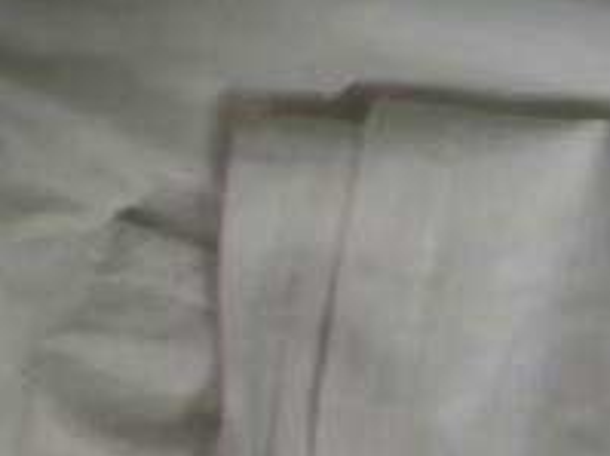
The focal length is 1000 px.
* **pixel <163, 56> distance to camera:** 25.0 cm
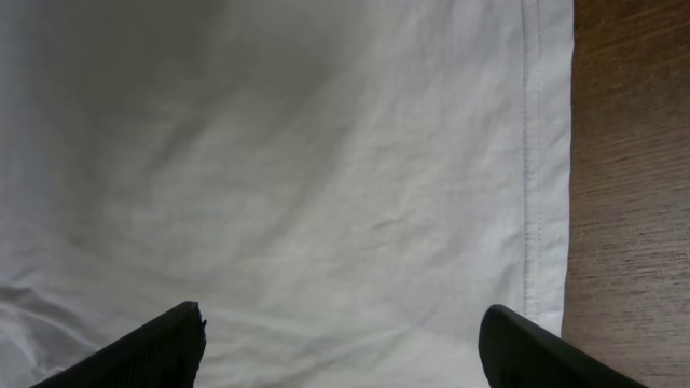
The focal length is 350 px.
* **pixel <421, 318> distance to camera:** 21.3 cm
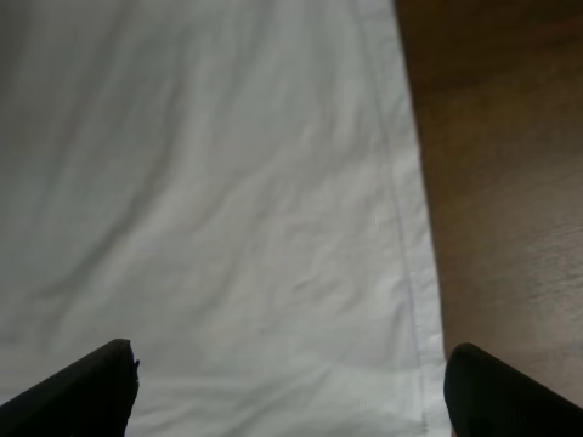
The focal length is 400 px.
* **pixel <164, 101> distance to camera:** 27.1 cm
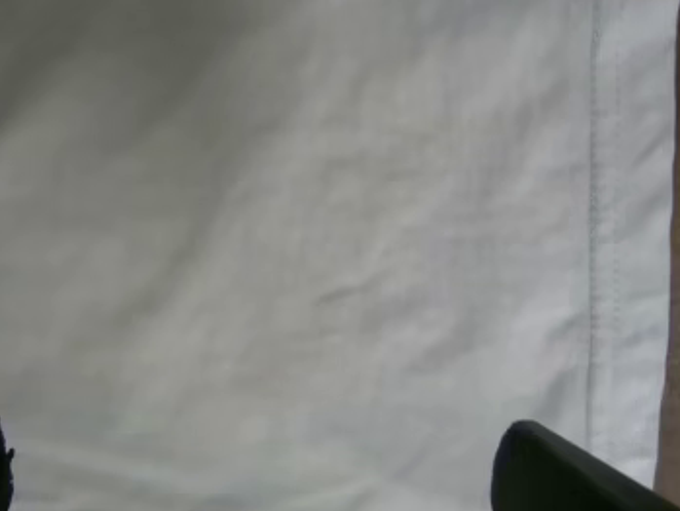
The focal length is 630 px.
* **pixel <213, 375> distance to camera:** 22.8 cm
